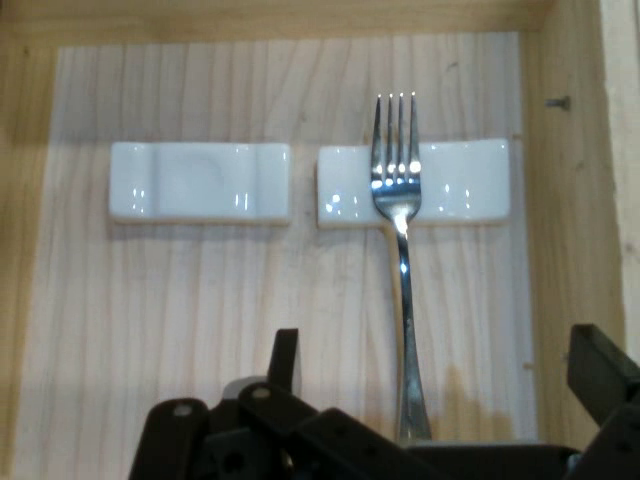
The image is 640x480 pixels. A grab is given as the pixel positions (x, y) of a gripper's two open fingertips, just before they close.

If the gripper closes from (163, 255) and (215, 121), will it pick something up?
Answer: Yes

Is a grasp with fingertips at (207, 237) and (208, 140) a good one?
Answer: Yes

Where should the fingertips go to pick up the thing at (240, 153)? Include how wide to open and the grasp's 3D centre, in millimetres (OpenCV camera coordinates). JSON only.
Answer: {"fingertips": [[201, 241], [209, 134]], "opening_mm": 65, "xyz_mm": [-67, -31, 356]}

